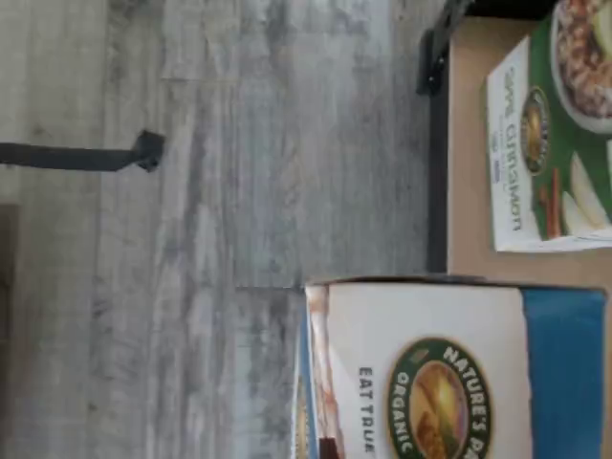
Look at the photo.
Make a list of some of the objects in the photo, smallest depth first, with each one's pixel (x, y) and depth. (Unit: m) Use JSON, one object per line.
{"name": "green and white box", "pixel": [549, 102], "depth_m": 0.311}
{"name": "brown cardboard box", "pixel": [479, 45], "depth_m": 0.422}

